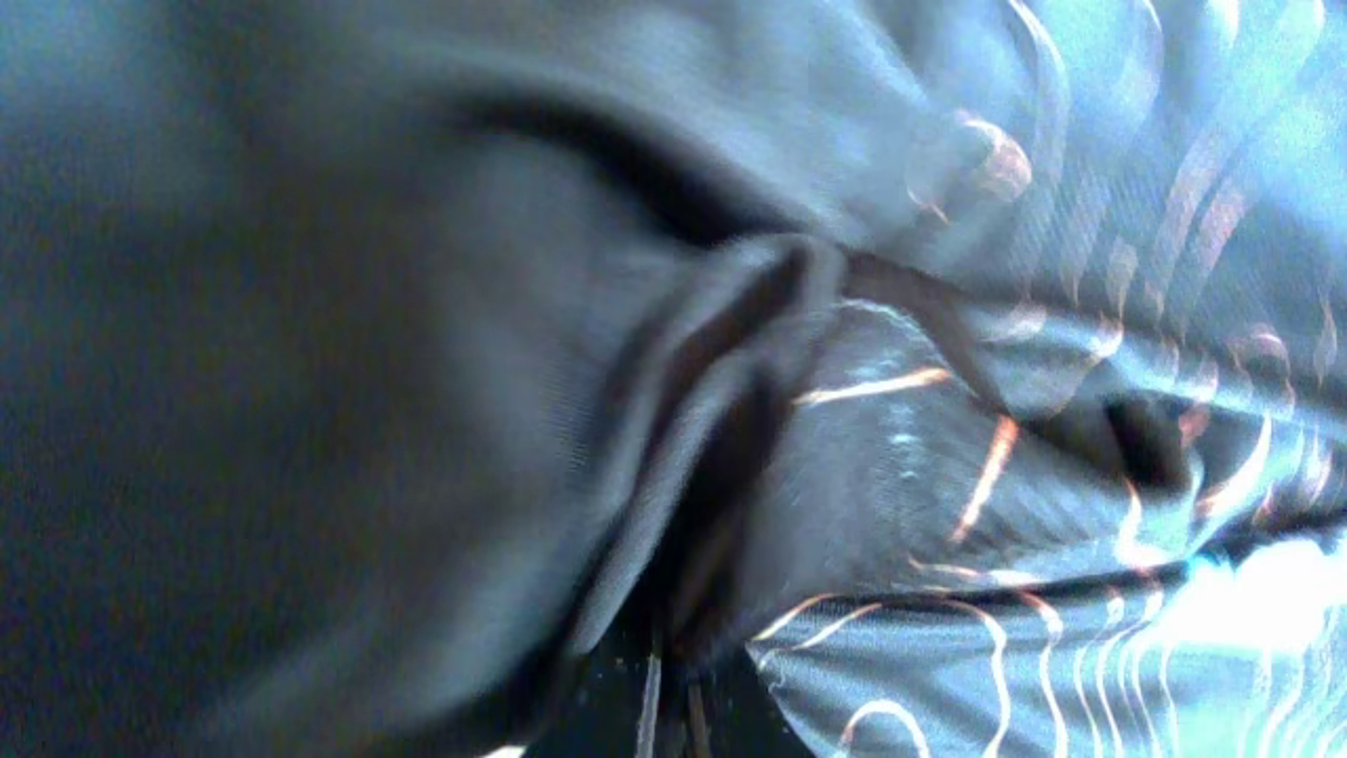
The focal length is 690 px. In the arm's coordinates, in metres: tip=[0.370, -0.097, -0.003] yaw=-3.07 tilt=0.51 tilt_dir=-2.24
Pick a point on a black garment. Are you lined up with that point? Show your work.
Black garment: pixel (708, 316)
Where the gripper would land: (652, 604)
Offset right in the image ≈ 0.009 m
Offset up in the image ≈ 0.042 m
Image right, in the arm's axes = (cos(yaw), sin(yaw)) = (cos(-3.07), sin(-3.07)) = (-0.997, -0.072)
Image up, in the arm's axes = (-sin(yaw), cos(yaw)) = (0.072, -0.997)
Move = offset right * image right + offset up * image up = 0.009 * (-0.997, -0.072) + 0.042 * (0.072, -0.997) = (-0.006, -0.043) m
Target = tip + move = (0.370, -0.097) + (-0.006, -0.043) = (0.364, -0.140) m
Length of the move = sqrt((-0.006)^2 + (-0.043)^2) = 0.043 m
Lined up (within 0.02 m)? 0.043 >= 0.02, so no
